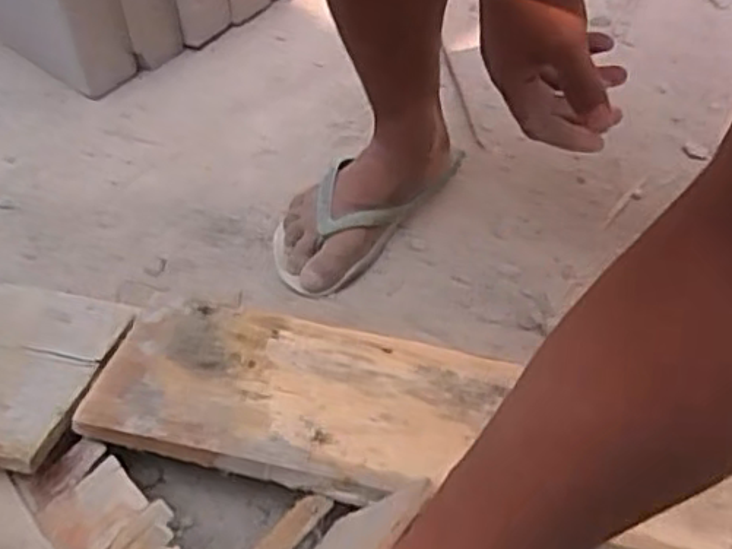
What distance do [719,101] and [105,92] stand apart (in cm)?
76.4

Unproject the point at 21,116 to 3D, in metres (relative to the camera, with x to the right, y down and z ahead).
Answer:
(-0.438, -0.201, 1.001)

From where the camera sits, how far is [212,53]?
3.548ft

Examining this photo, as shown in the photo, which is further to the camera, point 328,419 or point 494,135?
point 494,135

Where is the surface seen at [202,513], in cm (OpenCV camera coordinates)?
(-13.9, 20.0, 70.4)

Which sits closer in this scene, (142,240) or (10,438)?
(10,438)

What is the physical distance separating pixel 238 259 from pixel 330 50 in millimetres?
367

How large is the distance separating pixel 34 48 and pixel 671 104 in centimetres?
80.9

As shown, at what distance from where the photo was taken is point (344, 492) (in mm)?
636

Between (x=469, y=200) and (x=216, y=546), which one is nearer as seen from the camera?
(x=216, y=546)

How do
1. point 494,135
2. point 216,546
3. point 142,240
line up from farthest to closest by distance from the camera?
1. point 494,135
2. point 142,240
3. point 216,546

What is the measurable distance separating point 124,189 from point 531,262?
0.461 metres

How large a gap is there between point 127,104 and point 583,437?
2.687 ft

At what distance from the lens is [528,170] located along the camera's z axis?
94.7 centimetres

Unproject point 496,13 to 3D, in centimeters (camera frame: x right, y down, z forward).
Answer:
(8.4, -16.9, 52.4)

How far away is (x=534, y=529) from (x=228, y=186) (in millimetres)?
650

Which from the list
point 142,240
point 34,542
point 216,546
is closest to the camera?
point 34,542

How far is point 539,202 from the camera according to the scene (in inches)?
36.50

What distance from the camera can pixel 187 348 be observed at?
716 millimetres

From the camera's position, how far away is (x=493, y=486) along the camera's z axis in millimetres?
380

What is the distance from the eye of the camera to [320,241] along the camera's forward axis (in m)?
0.836

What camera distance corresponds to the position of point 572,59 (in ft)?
1.693

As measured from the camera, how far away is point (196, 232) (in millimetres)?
885
